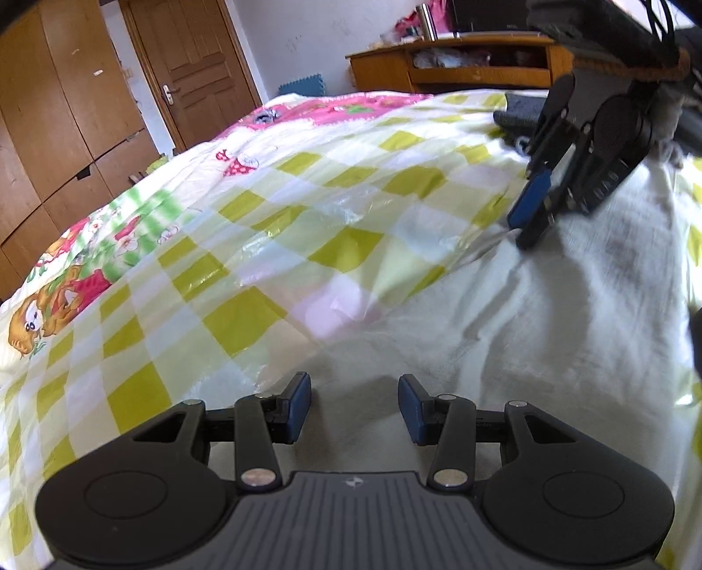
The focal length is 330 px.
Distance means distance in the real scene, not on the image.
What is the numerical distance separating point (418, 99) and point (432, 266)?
0.690 m

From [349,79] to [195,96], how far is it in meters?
1.333

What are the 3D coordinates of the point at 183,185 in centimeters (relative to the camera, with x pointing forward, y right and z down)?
(58.0, -35.2, -24.3)

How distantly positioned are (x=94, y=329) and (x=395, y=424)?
0.386 m

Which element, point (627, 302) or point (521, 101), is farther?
point (521, 101)

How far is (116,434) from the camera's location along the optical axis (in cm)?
18.6

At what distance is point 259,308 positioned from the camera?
10.06 inches

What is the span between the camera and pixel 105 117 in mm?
1336

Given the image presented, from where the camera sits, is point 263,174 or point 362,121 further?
point 362,121

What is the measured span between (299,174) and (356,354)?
13.42 inches

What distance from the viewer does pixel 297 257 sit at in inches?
11.76

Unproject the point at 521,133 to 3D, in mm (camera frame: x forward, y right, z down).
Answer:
(362, 232, -233)

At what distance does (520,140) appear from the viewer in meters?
0.360

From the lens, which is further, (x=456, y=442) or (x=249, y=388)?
(x=249, y=388)

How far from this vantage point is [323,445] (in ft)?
0.473

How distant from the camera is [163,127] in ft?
6.725

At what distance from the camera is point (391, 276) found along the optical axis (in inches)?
9.82

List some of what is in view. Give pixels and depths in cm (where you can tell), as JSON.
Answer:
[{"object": "wardrobe", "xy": [52, 131]}, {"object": "dark grey garment", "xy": [518, 114], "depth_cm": 36.0}, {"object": "wooden desk", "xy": [461, 65], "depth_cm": 101.4}, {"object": "door", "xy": [192, 65], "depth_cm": 195.2}, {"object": "green-checked bedcover", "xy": [306, 210], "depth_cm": 35.6}]
